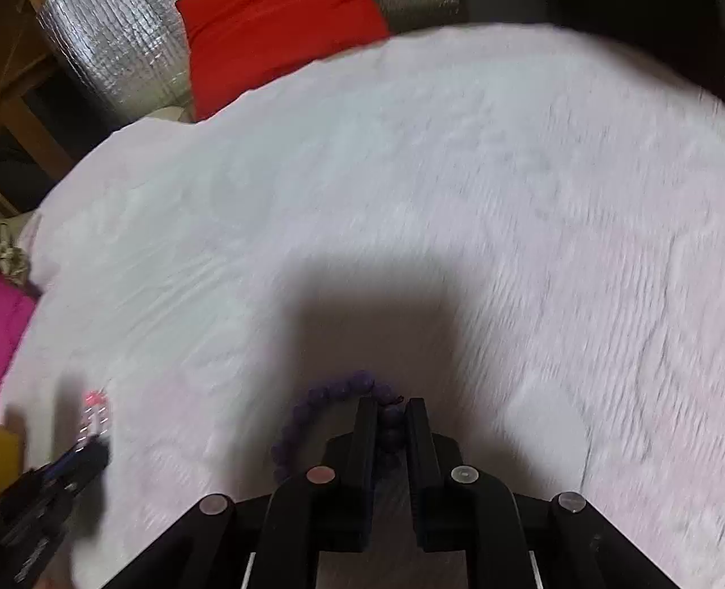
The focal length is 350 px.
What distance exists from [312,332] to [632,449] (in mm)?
138

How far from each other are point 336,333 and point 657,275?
144mm

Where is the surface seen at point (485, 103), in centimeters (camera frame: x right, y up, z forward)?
(8.3, 13.5, 20.8)

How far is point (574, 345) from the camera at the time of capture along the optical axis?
11.1 cm

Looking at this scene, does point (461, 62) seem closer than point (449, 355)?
No

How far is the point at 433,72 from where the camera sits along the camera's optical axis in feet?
0.856

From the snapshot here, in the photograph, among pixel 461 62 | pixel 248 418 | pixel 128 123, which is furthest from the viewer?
pixel 128 123

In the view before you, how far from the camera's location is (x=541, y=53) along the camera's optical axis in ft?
0.773

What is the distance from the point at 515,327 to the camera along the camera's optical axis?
124 millimetres

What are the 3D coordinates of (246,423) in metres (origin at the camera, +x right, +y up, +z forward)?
(-0.051, -0.056, 0.139)

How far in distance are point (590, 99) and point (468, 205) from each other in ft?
0.482

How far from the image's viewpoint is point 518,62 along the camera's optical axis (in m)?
0.235

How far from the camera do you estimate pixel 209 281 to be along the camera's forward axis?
0.198 metres

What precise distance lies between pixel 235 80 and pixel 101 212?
33.1 cm

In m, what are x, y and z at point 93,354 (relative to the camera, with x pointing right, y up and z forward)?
(-0.222, -0.044, 0.220)

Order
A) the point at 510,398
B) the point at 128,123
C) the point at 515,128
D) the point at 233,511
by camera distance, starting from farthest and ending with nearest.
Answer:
the point at 128,123 → the point at 515,128 → the point at 510,398 → the point at 233,511

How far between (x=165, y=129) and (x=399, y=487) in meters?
0.626

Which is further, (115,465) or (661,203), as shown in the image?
(115,465)

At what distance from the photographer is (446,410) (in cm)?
11.8

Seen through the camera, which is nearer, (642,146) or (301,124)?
(642,146)

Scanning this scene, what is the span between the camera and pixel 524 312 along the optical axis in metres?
0.125

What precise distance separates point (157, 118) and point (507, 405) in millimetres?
686

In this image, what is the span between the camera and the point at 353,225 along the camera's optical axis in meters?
0.179
